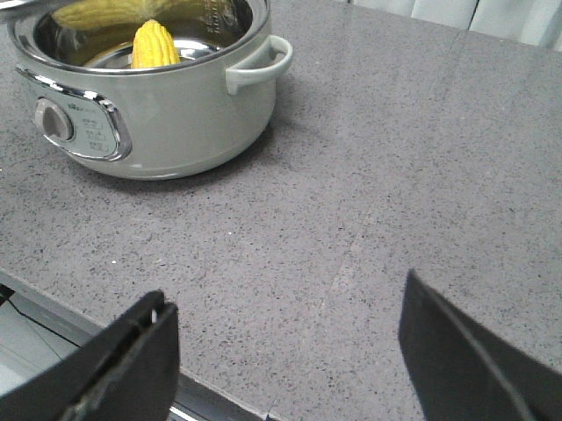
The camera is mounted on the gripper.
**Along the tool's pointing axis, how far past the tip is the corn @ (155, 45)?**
37.2 centimetres

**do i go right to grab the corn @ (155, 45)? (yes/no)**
No

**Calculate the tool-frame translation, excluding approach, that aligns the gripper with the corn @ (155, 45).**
13.1 centimetres left, 6.4 centimetres up

